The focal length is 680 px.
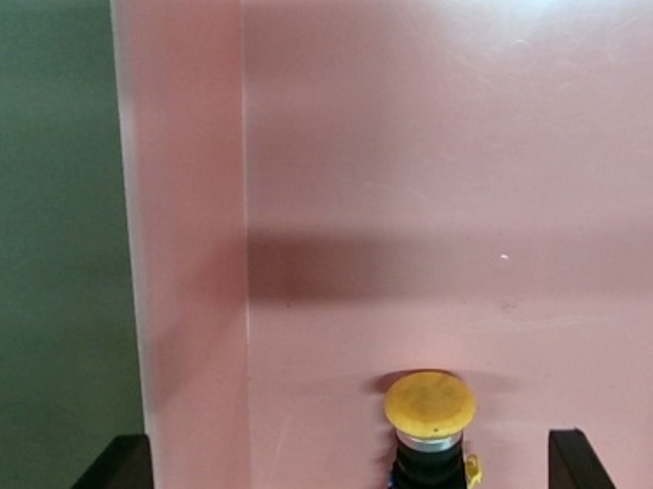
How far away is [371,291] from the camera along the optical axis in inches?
11.60

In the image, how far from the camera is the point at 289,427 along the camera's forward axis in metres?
0.33

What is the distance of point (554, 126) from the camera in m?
0.26

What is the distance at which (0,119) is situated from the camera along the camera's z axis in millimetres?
281

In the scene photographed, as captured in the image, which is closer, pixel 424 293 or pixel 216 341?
pixel 216 341

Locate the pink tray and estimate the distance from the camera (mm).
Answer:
(183, 300), 224 mm

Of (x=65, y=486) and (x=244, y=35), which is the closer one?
(x=244, y=35)

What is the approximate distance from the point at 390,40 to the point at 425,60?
0.050 ft

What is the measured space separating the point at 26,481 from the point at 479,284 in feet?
0.79

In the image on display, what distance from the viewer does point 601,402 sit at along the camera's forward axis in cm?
30.7

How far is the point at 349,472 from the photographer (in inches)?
13.12

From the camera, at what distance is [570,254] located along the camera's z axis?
28.0 centimetres

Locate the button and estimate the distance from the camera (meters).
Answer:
[429,460], 0.288 meters

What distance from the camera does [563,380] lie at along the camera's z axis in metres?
0.30

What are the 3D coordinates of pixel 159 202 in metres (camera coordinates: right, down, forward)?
(-0.047, -0.012, 0.196)

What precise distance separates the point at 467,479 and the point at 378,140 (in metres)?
0.15

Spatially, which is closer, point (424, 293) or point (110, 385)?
point (424, 293)

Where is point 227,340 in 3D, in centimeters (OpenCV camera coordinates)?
(-3.9, 3.8, 27.6)

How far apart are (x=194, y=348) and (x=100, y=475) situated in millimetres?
100
